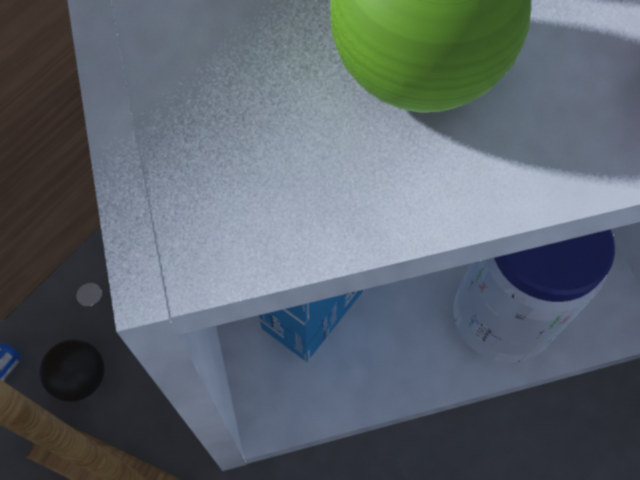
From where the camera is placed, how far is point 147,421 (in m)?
0.507

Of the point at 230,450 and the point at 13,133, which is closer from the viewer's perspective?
the point at 230,450

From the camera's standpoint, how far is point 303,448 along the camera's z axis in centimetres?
49.9

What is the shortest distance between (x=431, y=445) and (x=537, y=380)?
87 millimetres

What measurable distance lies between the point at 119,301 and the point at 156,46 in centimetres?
10.6

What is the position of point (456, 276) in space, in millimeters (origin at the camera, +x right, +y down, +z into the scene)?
(102, 27, 539)

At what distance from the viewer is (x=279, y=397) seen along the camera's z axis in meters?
0.498

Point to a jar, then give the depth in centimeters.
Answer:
(530, 295), 40.7 centimeters

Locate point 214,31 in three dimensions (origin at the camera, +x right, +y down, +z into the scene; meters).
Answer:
(-0.041, -0.082, 0.282)

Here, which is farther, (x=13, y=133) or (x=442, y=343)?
(x=13, y=133)

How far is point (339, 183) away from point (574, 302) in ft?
0.714

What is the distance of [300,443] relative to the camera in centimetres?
48.5

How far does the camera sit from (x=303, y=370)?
507 mm

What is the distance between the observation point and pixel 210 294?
234 millimetres

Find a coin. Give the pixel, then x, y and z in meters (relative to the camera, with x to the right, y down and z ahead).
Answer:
(89, 294), at (-0.175, 0.041, 0.546)

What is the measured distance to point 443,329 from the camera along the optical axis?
1.709 ft

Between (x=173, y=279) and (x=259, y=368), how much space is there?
282 millimetres

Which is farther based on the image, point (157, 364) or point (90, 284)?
point (90, 284)

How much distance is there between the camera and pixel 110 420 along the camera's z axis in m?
0.507
